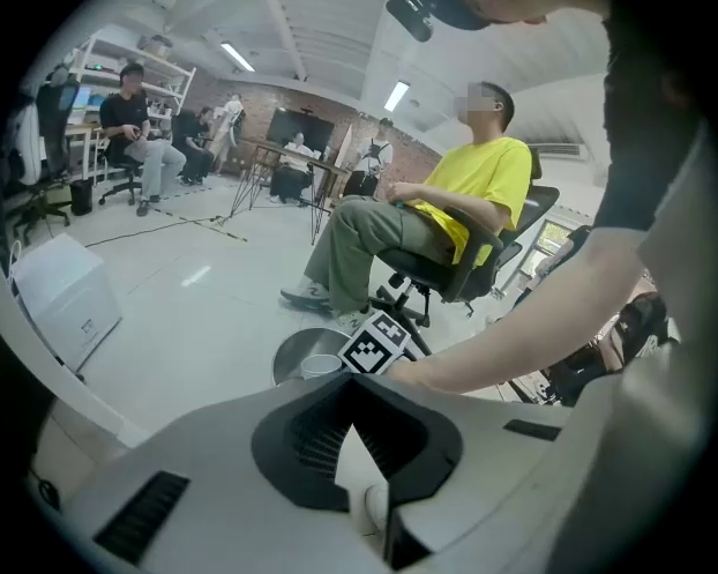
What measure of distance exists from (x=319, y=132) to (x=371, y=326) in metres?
3.949

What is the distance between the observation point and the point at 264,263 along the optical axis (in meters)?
1.072

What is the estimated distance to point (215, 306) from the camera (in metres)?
0.645

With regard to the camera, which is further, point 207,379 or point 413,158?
point 413,158

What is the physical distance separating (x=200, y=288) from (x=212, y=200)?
5.540 feet

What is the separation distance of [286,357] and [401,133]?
5011mm

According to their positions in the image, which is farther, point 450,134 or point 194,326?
point 450,134

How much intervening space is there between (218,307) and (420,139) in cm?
515.0

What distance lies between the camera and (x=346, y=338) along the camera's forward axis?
1.502 ft

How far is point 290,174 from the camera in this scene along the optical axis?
2500 millimetres

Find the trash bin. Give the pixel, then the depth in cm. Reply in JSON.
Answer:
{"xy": [290, 356], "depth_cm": 41.9}

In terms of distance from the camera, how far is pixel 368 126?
127.41 inches

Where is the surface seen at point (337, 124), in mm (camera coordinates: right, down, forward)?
(-462, -3728, 3142)

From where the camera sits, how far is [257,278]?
3.041 feet

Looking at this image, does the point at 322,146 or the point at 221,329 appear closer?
the point at 221,329

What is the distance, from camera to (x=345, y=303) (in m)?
0.833

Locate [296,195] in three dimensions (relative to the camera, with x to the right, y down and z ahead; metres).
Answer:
(-1.117, -1.635, 2.828)

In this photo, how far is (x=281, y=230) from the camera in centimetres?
164.7
